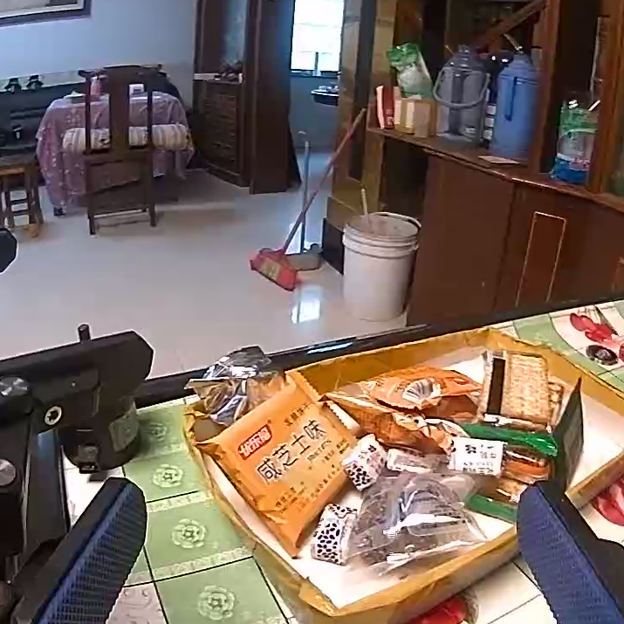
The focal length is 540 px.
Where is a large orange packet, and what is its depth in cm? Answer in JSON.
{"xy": [289, 462], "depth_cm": 30.2}
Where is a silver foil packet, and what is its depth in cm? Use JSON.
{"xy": [232, 380], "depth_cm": 33.1}
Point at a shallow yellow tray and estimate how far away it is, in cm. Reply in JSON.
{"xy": [402, 602], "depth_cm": 21.8}
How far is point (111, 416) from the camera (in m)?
0.317
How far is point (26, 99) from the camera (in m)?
3.751
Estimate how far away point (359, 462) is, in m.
0.315
